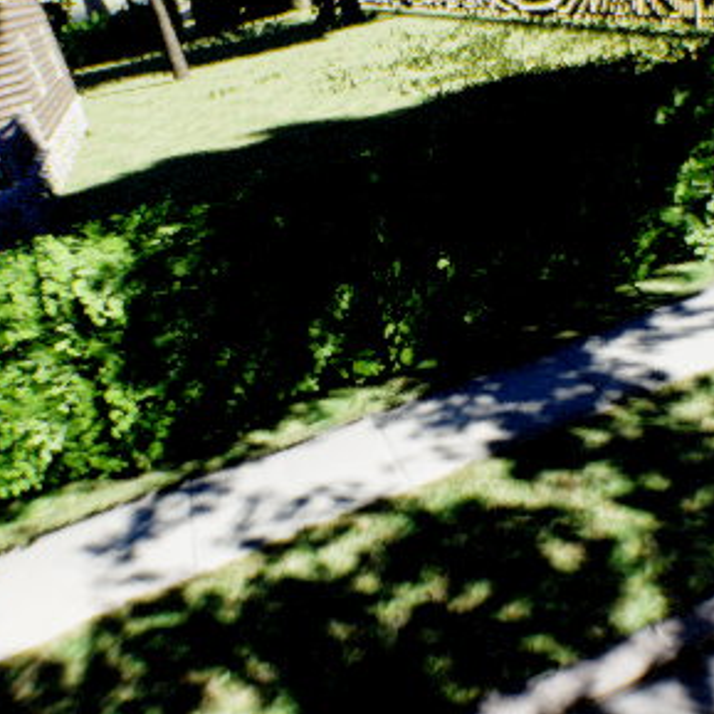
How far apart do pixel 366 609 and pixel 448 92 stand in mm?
15864

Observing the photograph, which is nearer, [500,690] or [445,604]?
[500,690]

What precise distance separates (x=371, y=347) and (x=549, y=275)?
6.11ft

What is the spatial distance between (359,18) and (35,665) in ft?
125

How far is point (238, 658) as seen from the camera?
5102 millimetres

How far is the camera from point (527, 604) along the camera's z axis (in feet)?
15.8

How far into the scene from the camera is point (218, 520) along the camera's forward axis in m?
6.37

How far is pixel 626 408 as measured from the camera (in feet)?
20.3

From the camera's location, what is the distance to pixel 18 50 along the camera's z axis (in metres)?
20.0

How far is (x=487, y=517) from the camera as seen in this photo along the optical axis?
555 centimetres

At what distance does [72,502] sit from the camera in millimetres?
7351

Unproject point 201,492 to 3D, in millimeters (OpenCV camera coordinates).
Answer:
(-1267, 1101, 6757)

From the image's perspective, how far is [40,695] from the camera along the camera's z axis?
530 centimetres

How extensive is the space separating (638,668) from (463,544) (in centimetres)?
142

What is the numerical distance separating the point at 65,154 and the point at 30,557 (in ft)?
59.4

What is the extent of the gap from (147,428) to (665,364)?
4483 mm

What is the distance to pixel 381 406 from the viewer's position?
7.16 meters

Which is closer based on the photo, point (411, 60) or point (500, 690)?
point (500, 690)

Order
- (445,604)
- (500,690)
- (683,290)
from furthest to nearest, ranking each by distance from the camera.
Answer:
1. (683,290)
2. (445,604)
3. (500,690)

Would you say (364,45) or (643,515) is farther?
(364,45)

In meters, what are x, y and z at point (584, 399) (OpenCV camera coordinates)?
(1.89, 0.33, 6.45)

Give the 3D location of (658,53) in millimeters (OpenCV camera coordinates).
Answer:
(6793, -6849, 16895)

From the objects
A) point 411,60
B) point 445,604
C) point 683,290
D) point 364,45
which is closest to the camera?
point 445,604
